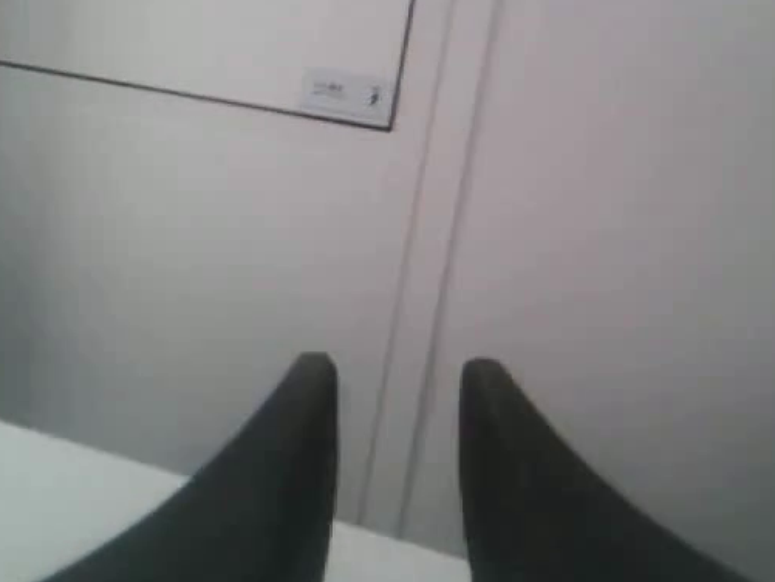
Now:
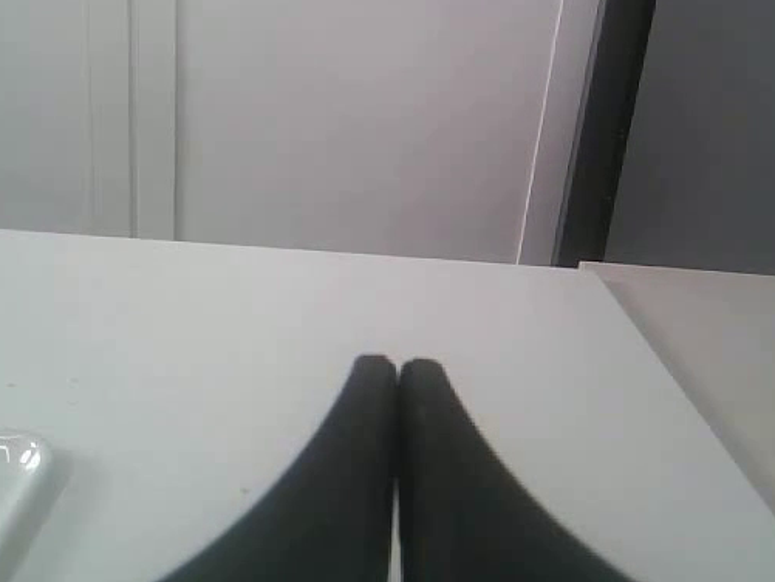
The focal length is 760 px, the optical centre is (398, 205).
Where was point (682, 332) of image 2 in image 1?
out of view
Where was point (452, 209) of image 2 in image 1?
[713, 516]
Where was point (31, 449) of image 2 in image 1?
out of view
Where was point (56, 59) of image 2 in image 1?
[340, 305]
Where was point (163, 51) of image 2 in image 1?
[432, 309]
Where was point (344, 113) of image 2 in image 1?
[599, 391]
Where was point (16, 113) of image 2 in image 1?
[298, 347]
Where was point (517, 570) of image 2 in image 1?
on the gripper
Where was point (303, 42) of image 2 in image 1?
[566, 316]
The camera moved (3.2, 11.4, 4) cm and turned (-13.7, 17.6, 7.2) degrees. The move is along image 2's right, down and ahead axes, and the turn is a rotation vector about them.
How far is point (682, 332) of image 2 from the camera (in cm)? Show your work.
Same point in image 1: out of view, so can't triangulate
Depth ≈ 67.8 cm
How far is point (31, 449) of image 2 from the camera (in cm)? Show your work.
Same point in image 1: out of view, so can't triangulate
Depth ≈ 45.3 cm
